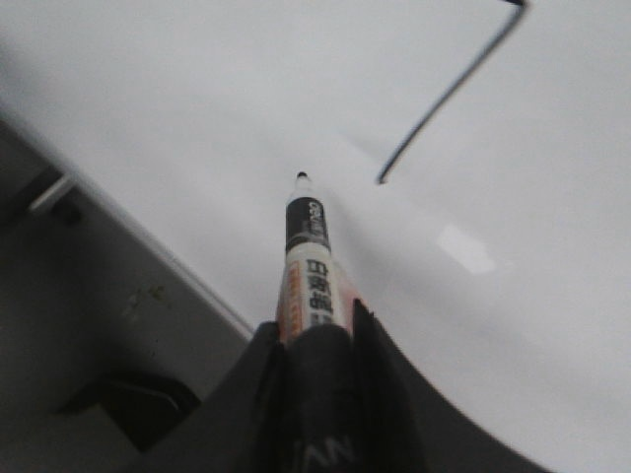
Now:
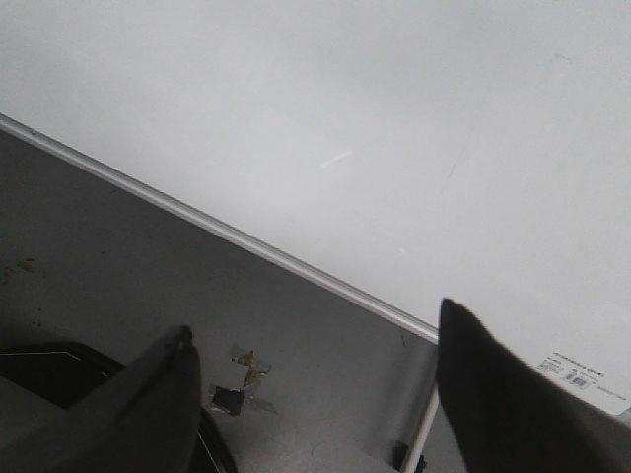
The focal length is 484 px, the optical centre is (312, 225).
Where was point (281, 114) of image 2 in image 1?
[473, 371]
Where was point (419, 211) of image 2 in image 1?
out of view
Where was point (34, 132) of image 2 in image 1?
[176, 257]
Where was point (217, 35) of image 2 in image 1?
[410, 259]
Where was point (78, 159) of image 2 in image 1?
[213, 299]
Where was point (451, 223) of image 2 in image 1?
out of view
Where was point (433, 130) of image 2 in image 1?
out of view
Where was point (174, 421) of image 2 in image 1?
on the gripper
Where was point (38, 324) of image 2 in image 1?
[153, 356]
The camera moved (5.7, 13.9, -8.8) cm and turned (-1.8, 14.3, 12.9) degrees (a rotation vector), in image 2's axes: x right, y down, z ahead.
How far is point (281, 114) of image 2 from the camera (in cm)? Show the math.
Match in image 1: (473, 371)
Lens distortion: small
With the camera's turn undone = (473, 371) rotated by (1.8, -14.3, -12.9) degrees = (371, 323)
Disparity in y = 323 − 114 = 209 px
Pixels from centre = 323 − 225 = 98 px
Depth = (focal length × move down − pixels from centre × move ahead) ÷ disparity = (484 × 13.9 − 98 × (-8.8)) ÷ 209 = (6727.6 − (-862.4)) ÷ 209 = 7590 ÷ 209 = 36.3 cm
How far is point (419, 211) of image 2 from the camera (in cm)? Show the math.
Match in image 1: out of view, so can't triangulate
Depth ≈ 37.5 cm
